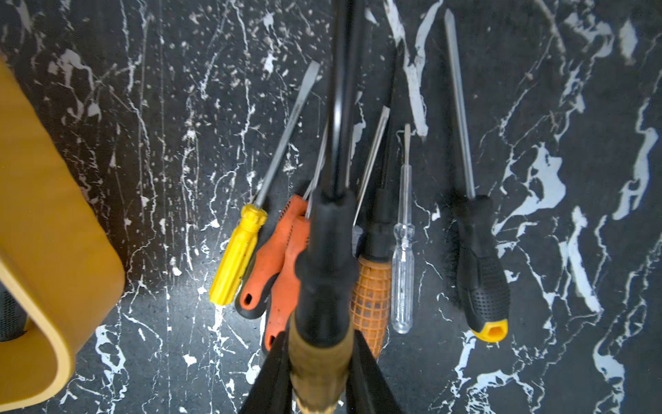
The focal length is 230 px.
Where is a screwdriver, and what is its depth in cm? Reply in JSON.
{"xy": [242, 243], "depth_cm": 15.1}
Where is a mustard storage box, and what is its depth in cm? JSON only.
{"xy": [60, 265], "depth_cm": 13.3}
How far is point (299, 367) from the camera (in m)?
0.068
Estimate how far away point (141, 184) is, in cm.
16.7
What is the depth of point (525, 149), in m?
0.144
